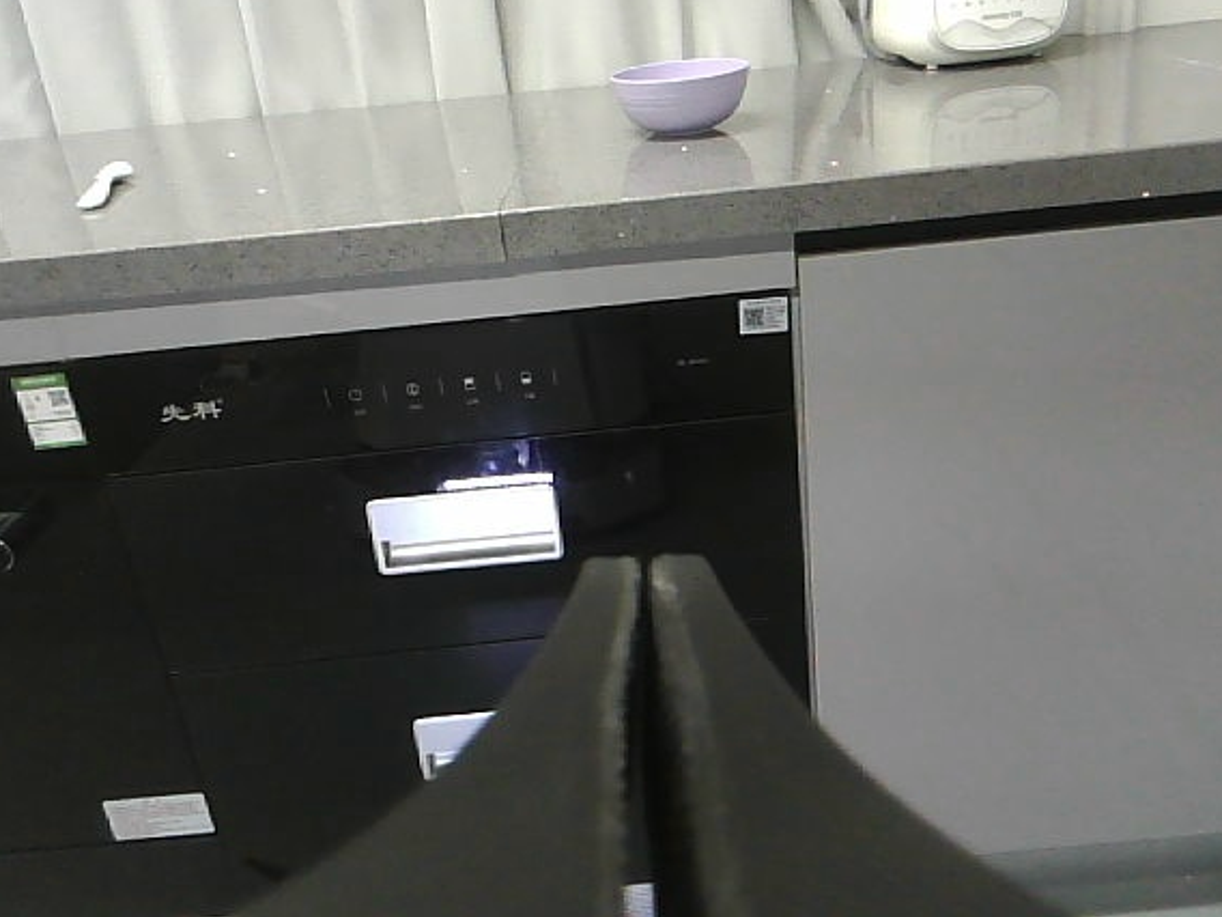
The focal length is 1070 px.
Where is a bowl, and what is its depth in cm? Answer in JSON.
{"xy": [687, 95], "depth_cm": 96.8}
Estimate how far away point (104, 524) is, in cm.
92.9
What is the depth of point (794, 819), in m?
0.070
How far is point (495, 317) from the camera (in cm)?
86.4
